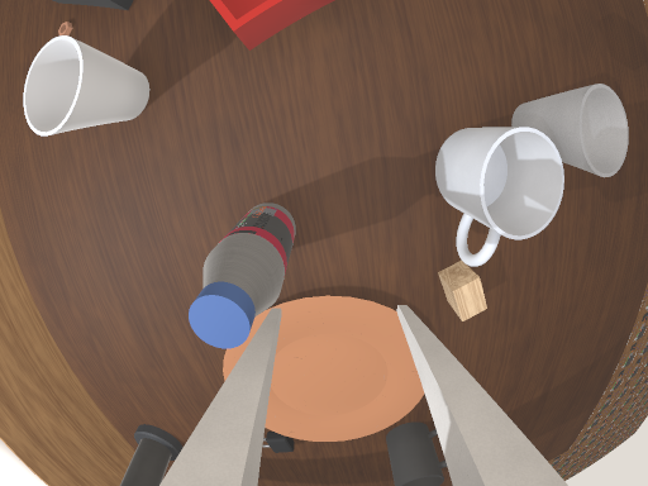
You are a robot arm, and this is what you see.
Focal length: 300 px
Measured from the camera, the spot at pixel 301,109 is 232 millimeters away.
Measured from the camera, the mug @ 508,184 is 245 millimeters away.
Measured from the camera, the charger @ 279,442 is 348 millimeters away.
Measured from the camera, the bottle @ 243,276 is 144 millimeters away.
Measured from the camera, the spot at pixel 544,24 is 193 millimeters away.
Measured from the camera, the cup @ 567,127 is 151 millimeters away.
